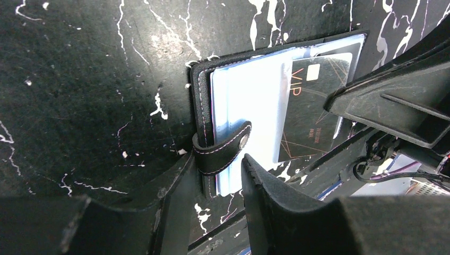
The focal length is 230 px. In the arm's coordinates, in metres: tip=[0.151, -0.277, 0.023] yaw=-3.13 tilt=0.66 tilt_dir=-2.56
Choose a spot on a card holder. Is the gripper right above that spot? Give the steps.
Card holder: pixel (210, 167)
Spot straight below the gripper: (217, 157)
Offset right in the image ≈ -0.010 m
Offset up in the image ≈ 0.003 m
Image right, in the arm's axes = (cos(yaw), sin(yaw)) = (cos(-3.13), sin(-3.13)) = (-1.000, -0.012)
Image up, in the arm's axes = (-sin(yaw), cos(yaw)) = (0.012, -1.000)
Move = offset right × image right + offset up × image up = -0.010 × (-1.000, -0.012) + 0.003 × (0.012, -1.000) = (0.010, -0.003) m
New position = tip + move = (0.151, -0.277) + (0.010, -0.003) = (0.161, -0.280) m
Length of the move = √(0.010² + (-0.003)²) = 0.010 m
Lined up (within 0.02 m)? 0.010 < 0.02, so yes
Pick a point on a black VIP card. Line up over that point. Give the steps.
Black VIP card: pixel (319, 71)
Spot straight below the gripper: (217, 157)
Offset right in the image ≈ 0.083 m
Offset up in the image ≈ 0.044 m
Image right, in the arm's axes = (cos(yaw), sin(yaw)) = (cos(-3.13), sin(-3.13)) = (-1.000, -0.012)
Image up, in the arm's axes = (-sin(yaw), cos(yaw)) = (0.012, -1.000)
Move = offset right × image right + offset up × image up = 0.083 × (-1.000, -0.012) + 0.044 × (0.012, -1.000) = (-0.082, -0.045) m
New position = tip + move = (0.151, -0.277) + (-0.082, -0.045) = (0.069, -0.322) m
Length of the move = √((-0.082)² + (-0.045)²) = 0.094 m
Lined up already (within 0.02 m)? 0.094 ≥ 0.02, so no
